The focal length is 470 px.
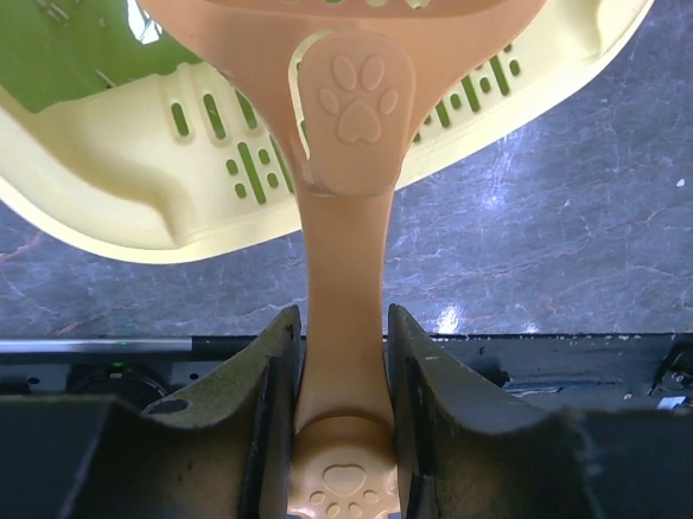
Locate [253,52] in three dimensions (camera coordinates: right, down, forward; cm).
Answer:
(-2.0, -4.4, 9.7)

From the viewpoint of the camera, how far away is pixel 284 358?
10.6cm

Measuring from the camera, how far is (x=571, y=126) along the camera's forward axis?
0.30 metres

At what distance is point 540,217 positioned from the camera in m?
0.34

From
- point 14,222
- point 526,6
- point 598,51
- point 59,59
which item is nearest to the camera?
point 526,6

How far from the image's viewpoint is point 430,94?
10.4cm

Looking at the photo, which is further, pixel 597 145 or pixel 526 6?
pixel 597 145

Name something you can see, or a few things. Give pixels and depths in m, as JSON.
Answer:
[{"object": "orange slotted scoop", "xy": [344, 270], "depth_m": 0.111}]

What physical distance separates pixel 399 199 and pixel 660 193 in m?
0.21

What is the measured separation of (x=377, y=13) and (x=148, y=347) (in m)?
0.29

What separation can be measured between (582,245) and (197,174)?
0.31m

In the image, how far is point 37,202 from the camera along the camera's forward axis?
0.16 meters

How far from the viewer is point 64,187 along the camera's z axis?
15.4cm

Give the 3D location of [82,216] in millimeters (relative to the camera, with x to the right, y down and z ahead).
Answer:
(-92, -15, 163)

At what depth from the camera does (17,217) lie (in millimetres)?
257

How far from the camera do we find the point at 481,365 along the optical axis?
16.22 inches

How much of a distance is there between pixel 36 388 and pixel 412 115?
326 millimetres

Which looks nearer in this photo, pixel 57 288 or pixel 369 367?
pixel 369 367
